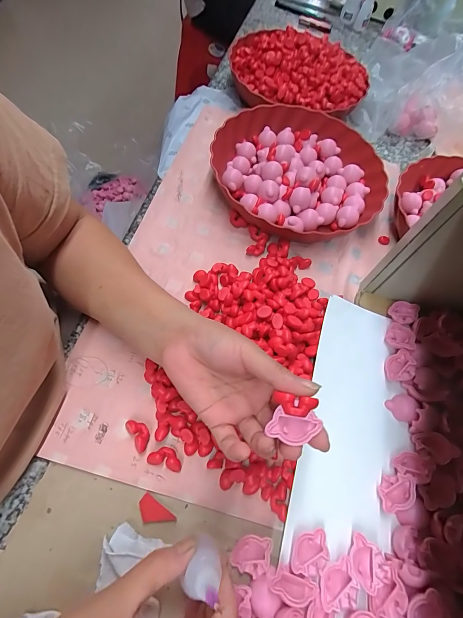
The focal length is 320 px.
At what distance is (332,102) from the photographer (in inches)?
20.16

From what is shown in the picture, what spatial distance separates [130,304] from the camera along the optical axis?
295 millimetres

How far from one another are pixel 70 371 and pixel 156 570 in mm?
195

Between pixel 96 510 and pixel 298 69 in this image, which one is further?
pixel 298 69

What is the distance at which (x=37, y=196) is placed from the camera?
260mm

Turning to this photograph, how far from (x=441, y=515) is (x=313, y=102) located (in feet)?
1.841

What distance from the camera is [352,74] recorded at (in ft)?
1.674

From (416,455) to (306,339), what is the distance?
15.1 centimetres

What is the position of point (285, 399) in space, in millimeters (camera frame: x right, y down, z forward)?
(38, 64, 222)

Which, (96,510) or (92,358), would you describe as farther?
(92,358)

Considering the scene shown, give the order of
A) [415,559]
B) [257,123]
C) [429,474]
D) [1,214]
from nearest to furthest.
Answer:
[1,214] < [415,559] < [429,474] < [257,123]

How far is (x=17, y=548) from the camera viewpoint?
258 millimetres

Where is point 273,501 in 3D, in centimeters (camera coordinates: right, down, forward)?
(3.7, 17.3, 28.5)

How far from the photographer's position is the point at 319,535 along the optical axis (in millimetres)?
266

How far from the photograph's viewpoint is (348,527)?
11.02 inches

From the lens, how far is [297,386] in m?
0.223

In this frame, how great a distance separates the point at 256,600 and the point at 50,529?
17.8 cm

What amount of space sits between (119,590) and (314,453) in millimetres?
191

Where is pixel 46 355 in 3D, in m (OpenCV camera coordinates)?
(-0.148, 0.038, 0.254)

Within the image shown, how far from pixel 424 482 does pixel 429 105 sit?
24.25 inches

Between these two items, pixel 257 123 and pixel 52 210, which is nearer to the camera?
pixel 52 210

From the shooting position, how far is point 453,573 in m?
0.256

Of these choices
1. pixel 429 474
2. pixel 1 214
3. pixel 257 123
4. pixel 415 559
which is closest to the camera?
pixel 1 214
